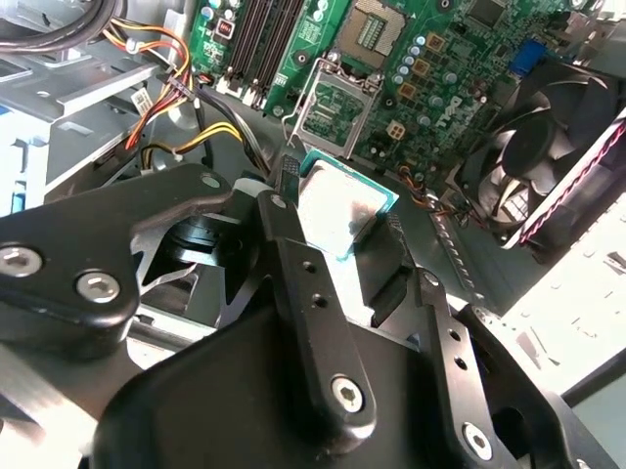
depth of the cpu at (342, 205) ... 14.6 cm
relative depth the socket at (375, 29) wrt the black fan at (548, 147) ... 7.0 cm
est. distance the cpu at (342, 205) to the spot at pixel (89, 58) ... 21.1 cm
farther from camera (the spot at pixel (422, 312) vs the spot at pixel (571, 326)) ... The spot at pixel (571, 326)
the spot at pixel (522, 428) depth from viewpoint ... 9.3 cm
which nearer the spot at pixel (89, 58) vs the spot at pixel (466, 442) ... The spot at pixel (466, 442)
the spot at pixel (251, 65) z distance from camera ... 28.8 cm
